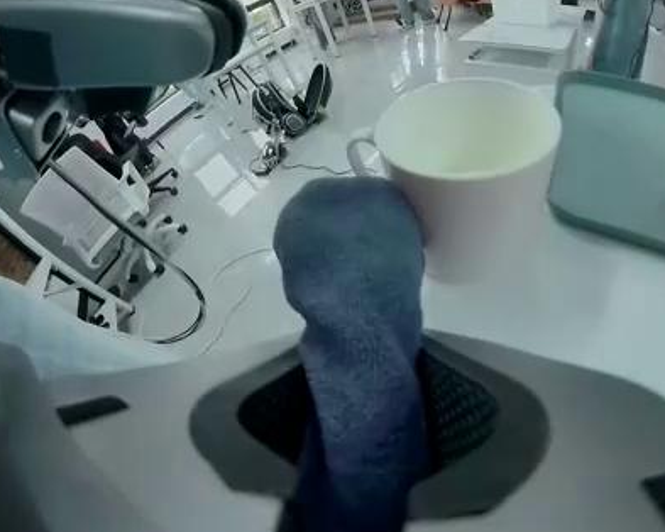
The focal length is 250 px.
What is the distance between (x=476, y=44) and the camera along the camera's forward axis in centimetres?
74.4

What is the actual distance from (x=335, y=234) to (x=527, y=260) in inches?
4.95

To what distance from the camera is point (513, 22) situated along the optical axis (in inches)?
26.59

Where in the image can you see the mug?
(471, 170)

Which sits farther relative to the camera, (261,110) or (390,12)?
(390,12)

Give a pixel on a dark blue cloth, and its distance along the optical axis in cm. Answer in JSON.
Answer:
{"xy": [352, 331], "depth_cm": 7.3}

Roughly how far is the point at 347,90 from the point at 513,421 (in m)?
2.176

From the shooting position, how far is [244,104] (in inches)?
89.26

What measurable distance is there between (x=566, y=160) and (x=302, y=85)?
2610mm

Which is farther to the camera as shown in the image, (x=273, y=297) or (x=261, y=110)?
(x=261, y=110)

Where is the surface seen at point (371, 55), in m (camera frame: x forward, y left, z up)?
(1.961, -0.345, 2.085)

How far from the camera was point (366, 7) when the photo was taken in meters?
2.053

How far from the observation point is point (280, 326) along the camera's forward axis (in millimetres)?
985

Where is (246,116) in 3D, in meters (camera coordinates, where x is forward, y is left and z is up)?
(2.094, 0.861, 1.364)

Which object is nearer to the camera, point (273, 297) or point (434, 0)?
point (273, 297)

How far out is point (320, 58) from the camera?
2364 mm

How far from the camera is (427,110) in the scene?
0.110 metres

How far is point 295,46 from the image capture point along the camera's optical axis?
3.071 meters

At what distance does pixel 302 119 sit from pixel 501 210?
1.756m
